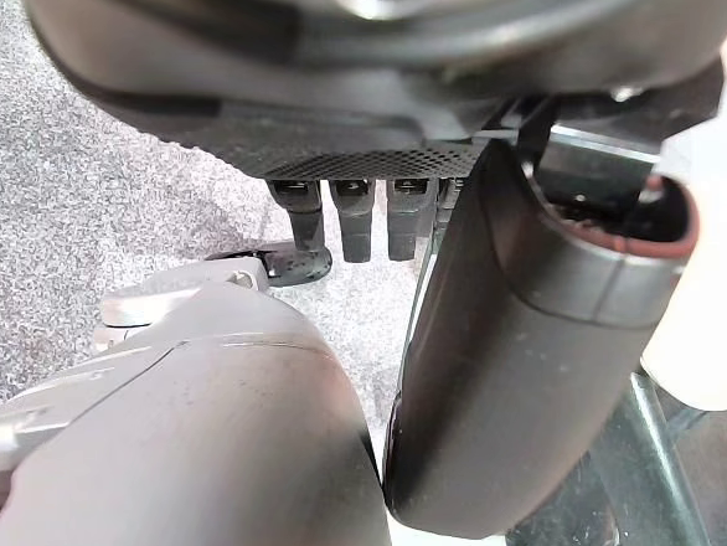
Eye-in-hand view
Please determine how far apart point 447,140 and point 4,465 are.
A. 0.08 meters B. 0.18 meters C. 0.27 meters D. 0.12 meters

D

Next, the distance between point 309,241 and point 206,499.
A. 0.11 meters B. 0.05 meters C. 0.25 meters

A

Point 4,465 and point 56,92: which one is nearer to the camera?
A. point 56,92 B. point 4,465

B

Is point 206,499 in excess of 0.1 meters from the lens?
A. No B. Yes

A

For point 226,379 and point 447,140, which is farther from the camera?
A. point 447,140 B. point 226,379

B

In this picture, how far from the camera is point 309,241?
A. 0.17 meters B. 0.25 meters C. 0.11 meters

A

